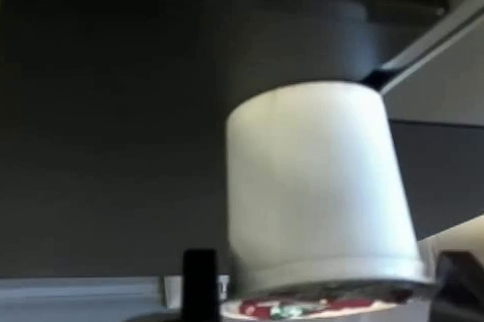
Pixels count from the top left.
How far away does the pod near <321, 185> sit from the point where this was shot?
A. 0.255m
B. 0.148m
B
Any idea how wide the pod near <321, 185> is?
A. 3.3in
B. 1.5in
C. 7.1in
B
